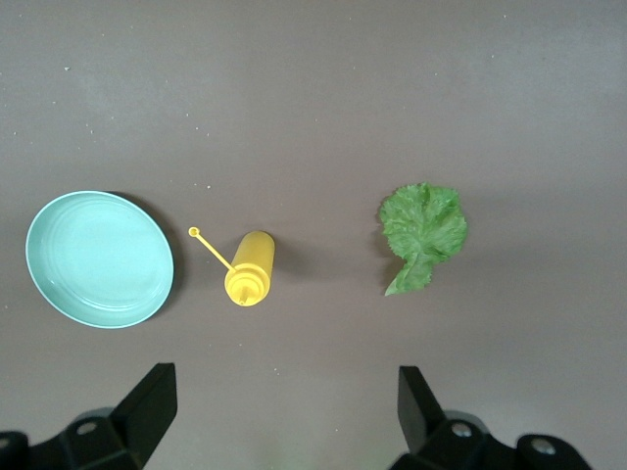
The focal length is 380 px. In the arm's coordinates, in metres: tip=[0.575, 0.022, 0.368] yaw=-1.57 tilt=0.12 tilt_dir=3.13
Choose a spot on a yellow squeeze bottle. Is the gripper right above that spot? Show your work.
Yellow squeeze bottle: pixel (250, 269)
Spot straight below the gripper: (305, 216)
Gap right in the image ~ -0.055 m
Gap up in the image ~ -0.030 m
Image right, in the arm's axes = (cos(yaw), sin(yaw)) = (cos(-1.57), sin(-1.57)) = (0.001, -1.000)
Image up, in the arm's axes = (-sin(yaw), cos(yaw)) = (1.000, 0.001)
Move = gap right * image right + gap up * image up = -0.055 * (0.001, -1.000) + (-0.030) * (1.000, 0.001) = (-0.030, 0.055) m
Goal = tip + move = (0.575, 0.022) + (-0.030, 0.055) = (0.545, 0.077) m
Distance to move = sqrt((-0.030)**2 + 0.055**2) = 0.063 m
Lined up (within 0.02 m)? 0.063 >= 0.02, so no
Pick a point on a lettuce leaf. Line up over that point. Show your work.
Lettuce leaf: pixel (423, 234)
Spot straight below the gripper: (305, 216)
Gap right in the image ~ 0.160 m
Gap up in the image ~ -0.025 m
Image right, in the arm's axes = (cos(yaw), sin(yaw)) = (cos(-1.57), sin(-1.57)) = (0.001, -1.000)
Image up, in the arm's axes = (-sin(yaw), cos(yaw)) = (1.000, 0.001)
Move = gap right * image right + gap up * image up = 0.160 * (0.001, -1.000) + (-0.025) * (1.000, 0.001) = (-0.025, -0.160) m
Goal = tip + move = (0.575, 0.022) + (-0.025, -0.160) = (0.550, -0.138) m
Distance to move = sqrt((-0.025)**2 + (-0.160)**2) = 0.162 m
Lined up before moving (within 0.02 m)? 0.162 >= 0.02, so no
